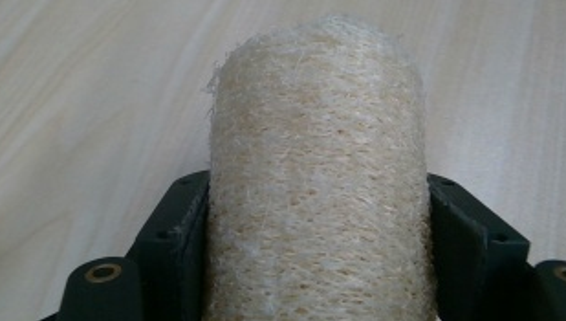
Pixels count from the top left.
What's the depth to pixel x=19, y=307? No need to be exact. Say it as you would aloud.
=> twelve centimetres
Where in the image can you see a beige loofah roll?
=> x=317, y=222
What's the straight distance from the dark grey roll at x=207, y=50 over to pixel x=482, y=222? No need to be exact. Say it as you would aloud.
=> not in view
